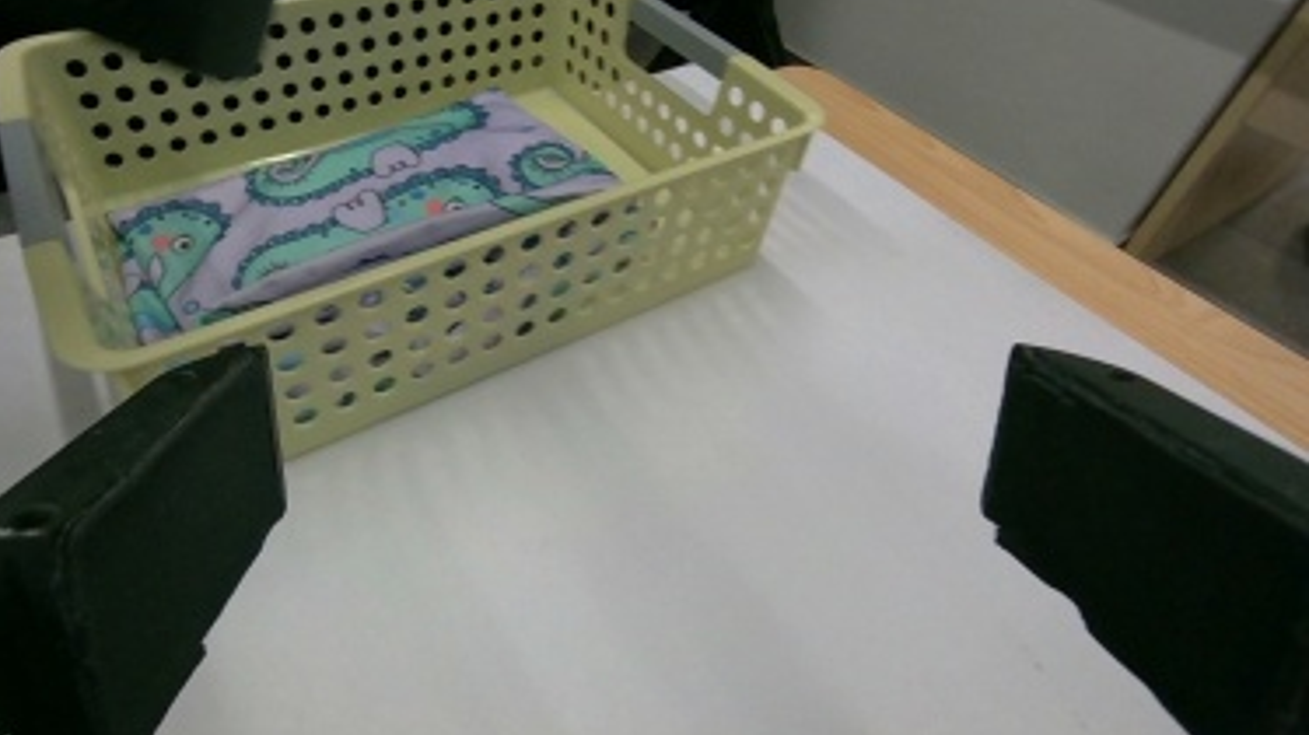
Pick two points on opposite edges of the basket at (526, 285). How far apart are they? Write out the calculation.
True size: about 28.0 cm
Edges: (28, 270), (808, 139)
Apparent size = sqrt((808 - 28)^2 + (270 - 139)^2) = 791 px
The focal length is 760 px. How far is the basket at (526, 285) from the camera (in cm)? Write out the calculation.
Distance from the camera = focal length * true size / apparent size = 760 * 28.0 / 791 = 26.9 cm
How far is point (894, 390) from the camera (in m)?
0.319
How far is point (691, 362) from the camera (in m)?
0.325
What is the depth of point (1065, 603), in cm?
25.4
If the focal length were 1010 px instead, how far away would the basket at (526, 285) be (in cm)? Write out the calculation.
Distance from the camera = focal length * true size / apparent size = 1010 * 28.0 / 791 = 35.8 cm
